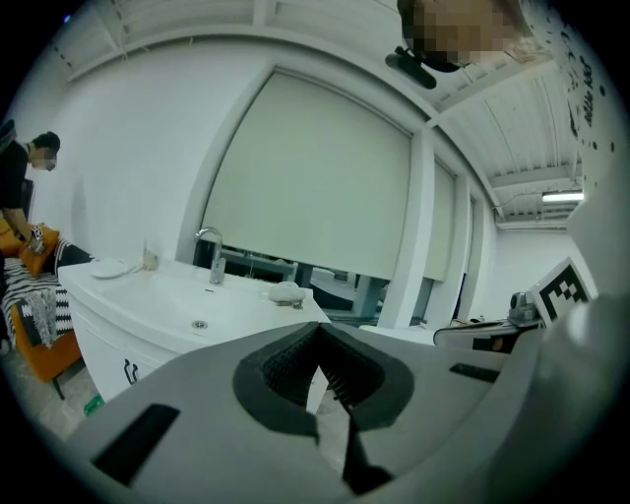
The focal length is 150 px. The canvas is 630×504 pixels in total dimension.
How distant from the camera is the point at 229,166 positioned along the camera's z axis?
80.4cm

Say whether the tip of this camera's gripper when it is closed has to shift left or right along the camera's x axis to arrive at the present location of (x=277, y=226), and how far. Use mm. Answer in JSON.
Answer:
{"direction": "left", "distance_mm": 259}

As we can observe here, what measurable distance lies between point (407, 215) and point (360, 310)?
112.7 centimetres

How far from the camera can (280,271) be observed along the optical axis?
1.529 meters

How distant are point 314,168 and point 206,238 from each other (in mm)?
858

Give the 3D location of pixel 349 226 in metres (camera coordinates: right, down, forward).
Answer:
(0.251, -0.168, 1.081)

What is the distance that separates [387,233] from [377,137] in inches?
35.86

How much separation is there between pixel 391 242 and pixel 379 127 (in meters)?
1.127

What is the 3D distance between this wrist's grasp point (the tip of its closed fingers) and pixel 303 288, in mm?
740

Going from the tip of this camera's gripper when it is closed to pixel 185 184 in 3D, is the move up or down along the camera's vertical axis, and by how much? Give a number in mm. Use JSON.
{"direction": "up", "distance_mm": 394}

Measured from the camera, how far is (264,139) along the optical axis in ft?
2.788

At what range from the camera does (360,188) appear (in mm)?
1091

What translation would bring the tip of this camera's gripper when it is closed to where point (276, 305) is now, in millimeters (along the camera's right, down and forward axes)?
(-188, 201, 519)

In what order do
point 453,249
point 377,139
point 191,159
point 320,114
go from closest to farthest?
point 191,159
point 320,114
point 377,139
point 453,249

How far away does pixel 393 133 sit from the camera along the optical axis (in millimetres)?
1183

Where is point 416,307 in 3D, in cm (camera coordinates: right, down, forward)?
(138.8, 80.7, 173.8)

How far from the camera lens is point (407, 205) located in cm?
125.9

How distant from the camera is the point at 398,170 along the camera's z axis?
1209 mm

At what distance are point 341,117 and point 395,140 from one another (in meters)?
0.617

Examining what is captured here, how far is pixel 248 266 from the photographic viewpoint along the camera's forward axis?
4.710 ft

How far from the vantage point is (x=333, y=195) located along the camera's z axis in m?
1.024

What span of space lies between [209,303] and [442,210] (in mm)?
2376

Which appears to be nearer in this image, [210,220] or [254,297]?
[254,297]

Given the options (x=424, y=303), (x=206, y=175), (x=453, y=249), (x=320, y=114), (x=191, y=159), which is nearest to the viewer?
(x=191, y=159)

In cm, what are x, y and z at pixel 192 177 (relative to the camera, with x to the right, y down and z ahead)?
(-65.2, -37.8, 59.9)

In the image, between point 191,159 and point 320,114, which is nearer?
point 191,159

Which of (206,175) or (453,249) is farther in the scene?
(453,249)
